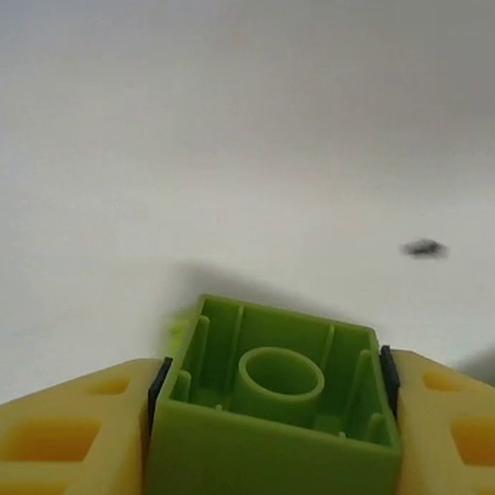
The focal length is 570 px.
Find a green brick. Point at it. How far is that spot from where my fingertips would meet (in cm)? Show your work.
Where the fingertips would meet: pixel (268, 387), depth: about 9.4 cm
Green brick: pixel (274, 433), depth: about 6.8 cm
Forward = object depth - fingertip depth = 6.8 - 9.4 = -2.6 cm
Right of the fingertips: about 0.0 cm
Down from the fingertips: about -0.4 cm
Distance = sqrt(forward^2 + right^2 + down^2) = sqrt((-2.6)^2 + 0.0^2 + (-0.4)^2) = 2.6 cm
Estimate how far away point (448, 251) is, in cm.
17.6
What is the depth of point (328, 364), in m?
0.094
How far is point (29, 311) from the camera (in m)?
0.215
